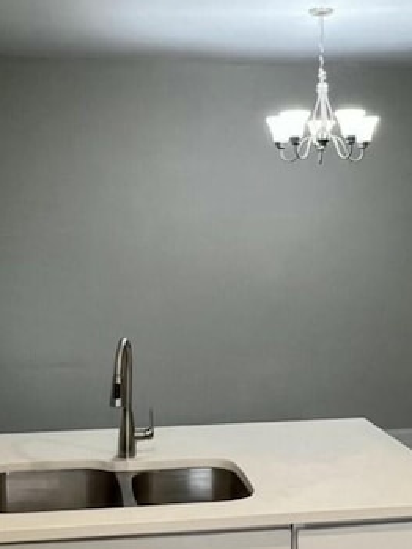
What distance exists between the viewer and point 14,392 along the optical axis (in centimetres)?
545

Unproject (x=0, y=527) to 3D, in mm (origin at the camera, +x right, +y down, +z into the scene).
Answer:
(-449, 548, 1963)

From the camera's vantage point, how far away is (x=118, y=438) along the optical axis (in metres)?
2.60

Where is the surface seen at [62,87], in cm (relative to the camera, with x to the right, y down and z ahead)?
(-90, -118, 537)

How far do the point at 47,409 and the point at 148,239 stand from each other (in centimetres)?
122

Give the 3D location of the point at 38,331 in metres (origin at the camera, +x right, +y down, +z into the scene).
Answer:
(-1.04, 0.34, 5.46)

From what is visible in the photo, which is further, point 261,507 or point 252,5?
point 252,5

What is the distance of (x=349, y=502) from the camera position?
214cm

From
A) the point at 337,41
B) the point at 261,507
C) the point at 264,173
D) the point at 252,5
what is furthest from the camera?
the point at 264,173

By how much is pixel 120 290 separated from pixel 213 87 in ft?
4.71

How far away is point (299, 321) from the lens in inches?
226

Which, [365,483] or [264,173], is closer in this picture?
[365,483]

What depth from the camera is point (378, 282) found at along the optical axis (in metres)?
5.82

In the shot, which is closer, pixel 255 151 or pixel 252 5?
pixel 252 5

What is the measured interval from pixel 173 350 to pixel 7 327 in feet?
3.45

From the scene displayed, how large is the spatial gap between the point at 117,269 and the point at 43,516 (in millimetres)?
3554

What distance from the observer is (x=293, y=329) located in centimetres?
575

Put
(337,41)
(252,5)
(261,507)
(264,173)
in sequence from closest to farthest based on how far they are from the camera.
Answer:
(261,507) < (252,5) < (337,41) < (264,173)

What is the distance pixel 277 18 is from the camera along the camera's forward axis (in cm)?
418

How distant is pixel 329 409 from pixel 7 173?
258 cm

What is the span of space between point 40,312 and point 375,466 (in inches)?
133

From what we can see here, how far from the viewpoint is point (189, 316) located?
5636 millimetres

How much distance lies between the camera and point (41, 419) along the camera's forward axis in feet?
18.0
